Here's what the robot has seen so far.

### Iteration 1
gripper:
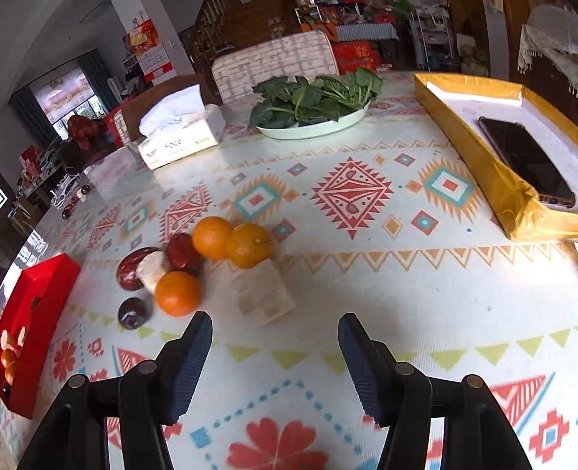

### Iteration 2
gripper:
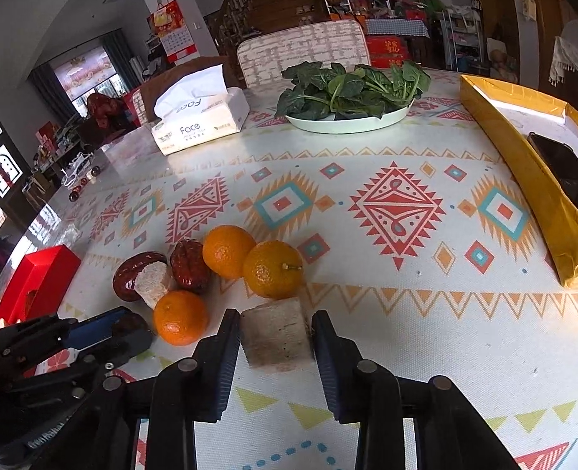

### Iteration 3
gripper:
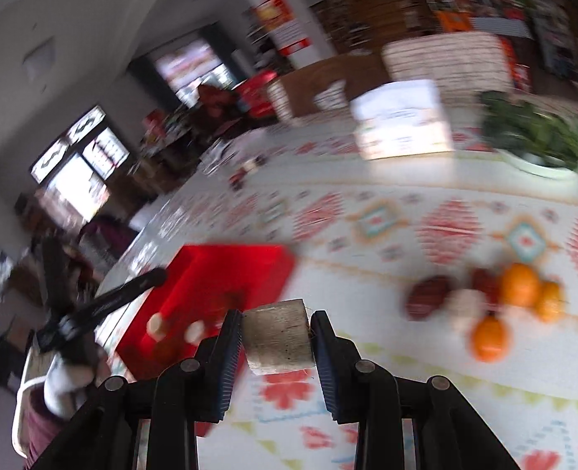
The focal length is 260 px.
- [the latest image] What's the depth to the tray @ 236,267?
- roughly 36.9 cm
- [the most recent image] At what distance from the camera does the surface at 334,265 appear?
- roughly 28.8 cm
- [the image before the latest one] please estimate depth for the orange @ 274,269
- roughly 13.5 cm
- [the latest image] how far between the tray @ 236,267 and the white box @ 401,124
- roughly 32.4 cm
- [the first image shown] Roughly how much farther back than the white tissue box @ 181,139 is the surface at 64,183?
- roughly 32.3 cm
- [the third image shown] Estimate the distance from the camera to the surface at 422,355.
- roughly 17.2 cm
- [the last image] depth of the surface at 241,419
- roughly 19.9 cm
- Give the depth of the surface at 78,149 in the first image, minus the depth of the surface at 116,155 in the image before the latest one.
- 200.4 cm
